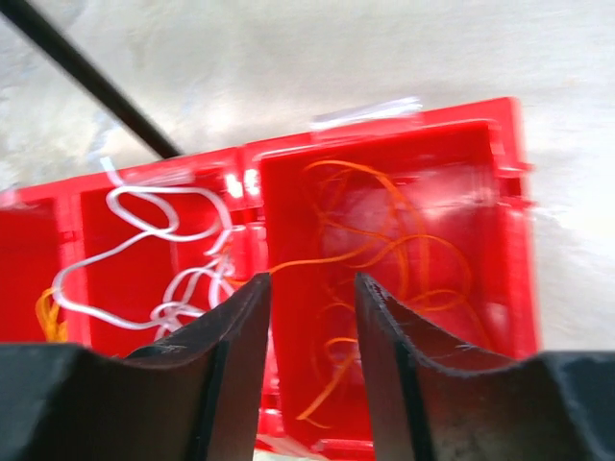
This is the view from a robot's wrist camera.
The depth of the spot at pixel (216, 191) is 215 millimetres.
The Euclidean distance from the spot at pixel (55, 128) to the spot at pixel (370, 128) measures 315 millimetres.
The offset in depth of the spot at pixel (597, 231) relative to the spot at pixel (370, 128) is 39 millimetres.
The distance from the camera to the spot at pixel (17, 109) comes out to 352 millimetres.
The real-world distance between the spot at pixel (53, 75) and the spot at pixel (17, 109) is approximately 55 millimetres.
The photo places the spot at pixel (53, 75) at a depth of 334 millimetres.
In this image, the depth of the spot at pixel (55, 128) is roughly 336 millimetres.
